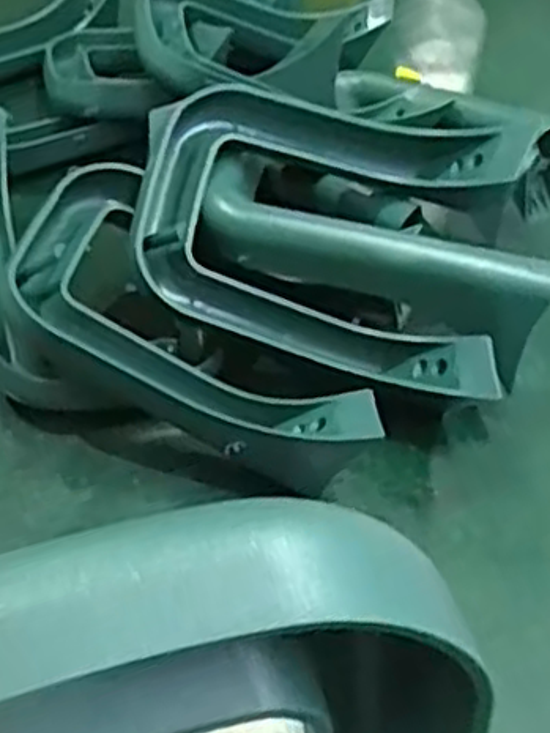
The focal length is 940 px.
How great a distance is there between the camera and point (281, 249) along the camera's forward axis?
0.402 meters

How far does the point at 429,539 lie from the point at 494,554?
0.088 ft

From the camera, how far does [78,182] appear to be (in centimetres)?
41.6

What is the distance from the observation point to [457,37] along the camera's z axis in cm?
70.5

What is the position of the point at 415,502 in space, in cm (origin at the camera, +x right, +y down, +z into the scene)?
(6.0, 5.8, 41.0)

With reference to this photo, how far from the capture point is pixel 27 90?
0.571m

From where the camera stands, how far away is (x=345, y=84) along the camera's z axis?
1.824 feet

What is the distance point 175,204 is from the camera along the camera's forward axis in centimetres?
41.5

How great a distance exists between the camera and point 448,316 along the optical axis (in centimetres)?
41.1

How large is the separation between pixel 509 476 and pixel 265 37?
0.289 m

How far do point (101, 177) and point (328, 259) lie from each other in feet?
0.360

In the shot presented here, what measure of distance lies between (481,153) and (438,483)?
14.9cm

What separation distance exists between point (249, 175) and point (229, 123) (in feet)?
0.096

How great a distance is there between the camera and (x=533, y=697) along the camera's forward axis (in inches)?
13.78

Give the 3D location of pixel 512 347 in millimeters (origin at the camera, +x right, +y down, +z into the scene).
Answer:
(102, -8, 412)

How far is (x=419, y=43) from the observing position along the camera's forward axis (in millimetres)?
700

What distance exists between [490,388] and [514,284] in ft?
0.145

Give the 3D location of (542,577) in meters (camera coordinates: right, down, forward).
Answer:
(0.108, 0.086, 0.389)
